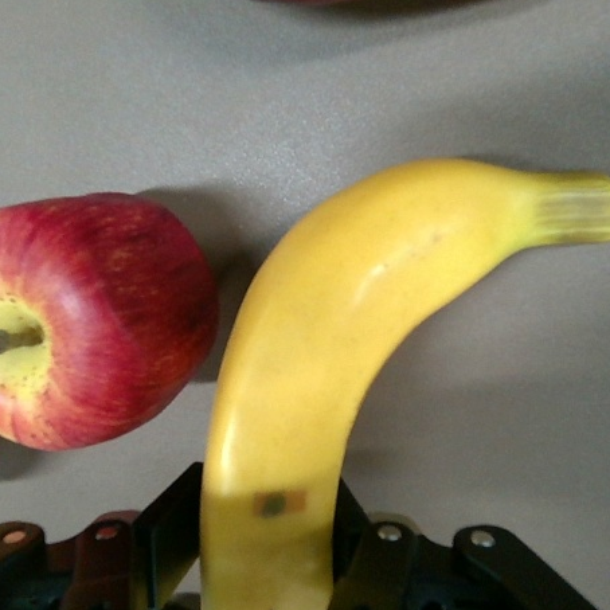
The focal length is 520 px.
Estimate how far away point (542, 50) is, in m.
0.13
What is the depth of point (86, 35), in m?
0.17
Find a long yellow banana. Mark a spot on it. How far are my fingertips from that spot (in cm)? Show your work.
Where the fingertips would meet: pixel (261, 506), depth ≈ 16.4 cm
Long yellow banana: pixel (390, 249), depth ≈ 11.3 cm
Ahead = object depth − fingertip depth = 11.3 − 16.4 = -5.1 cm
Right of the fingertips ≈ 3.1 cm
Down from the fingertips ≈ -7.5 cm
Straight-line distance = √(ahead² + right² + down²) = √((-5.1)² + 3.1² + (-7.5)²) = 9.6 cm
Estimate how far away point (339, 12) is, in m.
0.14
